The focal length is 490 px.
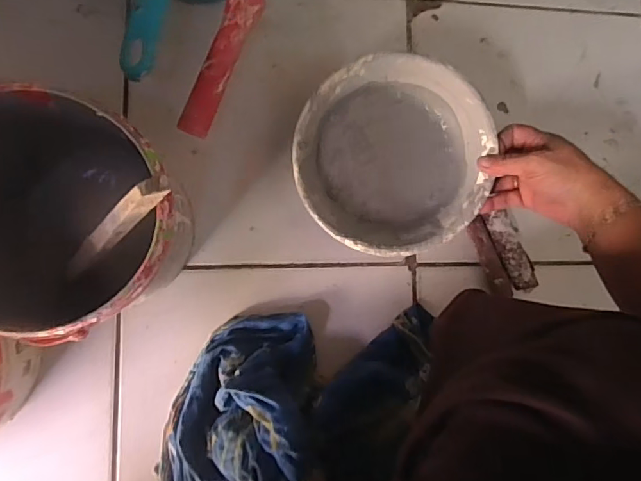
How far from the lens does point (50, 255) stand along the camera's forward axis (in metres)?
0.513

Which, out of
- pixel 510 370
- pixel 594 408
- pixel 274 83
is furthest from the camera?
pixel 274 83

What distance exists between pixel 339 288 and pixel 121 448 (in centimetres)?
27.7

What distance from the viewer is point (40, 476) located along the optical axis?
52.2 cm

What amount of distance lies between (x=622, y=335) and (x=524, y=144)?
0.261 metres

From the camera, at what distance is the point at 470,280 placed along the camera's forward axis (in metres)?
0.563

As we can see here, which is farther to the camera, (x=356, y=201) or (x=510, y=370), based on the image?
(x=356, y=201)

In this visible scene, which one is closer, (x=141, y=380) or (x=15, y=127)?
(x=15, y=127)

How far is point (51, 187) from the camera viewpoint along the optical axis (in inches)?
19.15

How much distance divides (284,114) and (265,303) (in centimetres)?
21.9

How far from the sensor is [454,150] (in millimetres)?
535

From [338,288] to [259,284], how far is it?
0.088 meters

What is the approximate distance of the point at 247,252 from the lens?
0.546 m

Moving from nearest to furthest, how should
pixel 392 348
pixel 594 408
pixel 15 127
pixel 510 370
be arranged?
1. pixel 594 408
2. pixel 510 370
3. pixel 15 127
4. pixel 392 348

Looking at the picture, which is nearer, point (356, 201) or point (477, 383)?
point (477, 383)

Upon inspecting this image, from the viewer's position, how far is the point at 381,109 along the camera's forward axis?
53.3 cm

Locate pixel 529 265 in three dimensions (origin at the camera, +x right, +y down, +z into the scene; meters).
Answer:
(0.246, 0.028, 0.570)

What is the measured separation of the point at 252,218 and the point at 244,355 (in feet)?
0.485

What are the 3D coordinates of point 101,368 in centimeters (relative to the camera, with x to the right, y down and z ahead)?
(-22.5, 13.1, 52.2)

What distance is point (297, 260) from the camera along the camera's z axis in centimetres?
55.2

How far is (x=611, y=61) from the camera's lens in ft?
1.974

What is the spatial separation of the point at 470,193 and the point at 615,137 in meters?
0.249

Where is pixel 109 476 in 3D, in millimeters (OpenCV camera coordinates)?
(-212, 238, 518)
